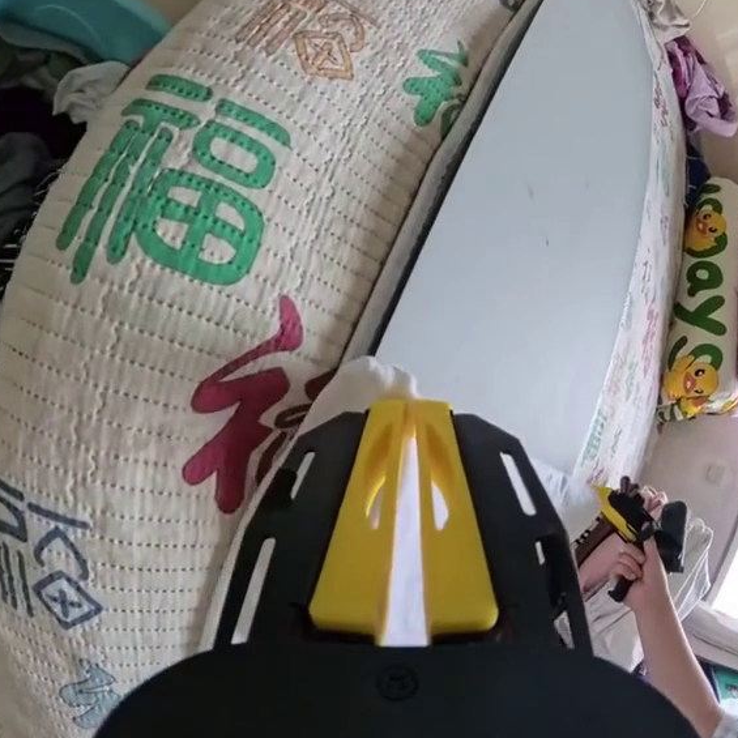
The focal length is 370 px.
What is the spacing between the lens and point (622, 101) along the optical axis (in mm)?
424

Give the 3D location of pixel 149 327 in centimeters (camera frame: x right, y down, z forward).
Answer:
(-9.4, -1.9, 14.2)

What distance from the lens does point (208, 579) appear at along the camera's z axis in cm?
16.9

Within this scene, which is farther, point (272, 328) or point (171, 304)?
point (272, 328)

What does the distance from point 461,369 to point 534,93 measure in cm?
26.3

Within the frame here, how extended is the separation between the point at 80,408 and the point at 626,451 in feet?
3.490

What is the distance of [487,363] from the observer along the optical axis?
270 millimetres

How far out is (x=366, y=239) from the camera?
0.206m

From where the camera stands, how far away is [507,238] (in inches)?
10.18

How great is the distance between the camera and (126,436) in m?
0.140

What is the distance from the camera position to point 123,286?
0.444 ft

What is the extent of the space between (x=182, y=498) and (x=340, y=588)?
0.130 meters

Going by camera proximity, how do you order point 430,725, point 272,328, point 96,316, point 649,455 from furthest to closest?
point 649,455 > point 272,328 > point 96,316 > point 430,725

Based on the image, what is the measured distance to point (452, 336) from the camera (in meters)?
0.237

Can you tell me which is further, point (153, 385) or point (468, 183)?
point (468, 183)

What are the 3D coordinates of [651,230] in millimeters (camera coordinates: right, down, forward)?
(627, -329, 643)

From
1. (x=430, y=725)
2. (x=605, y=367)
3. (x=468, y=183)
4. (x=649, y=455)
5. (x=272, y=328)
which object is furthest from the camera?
(x=649, y=455)

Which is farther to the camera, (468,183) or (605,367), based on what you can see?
(605,367)

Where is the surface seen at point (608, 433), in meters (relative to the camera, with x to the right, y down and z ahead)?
(0.474, 0.122, 0.622)

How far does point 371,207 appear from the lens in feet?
0.672

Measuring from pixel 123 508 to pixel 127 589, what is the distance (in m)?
0.046

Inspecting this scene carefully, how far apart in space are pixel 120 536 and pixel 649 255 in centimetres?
96.2

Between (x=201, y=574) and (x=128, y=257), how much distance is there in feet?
0.519
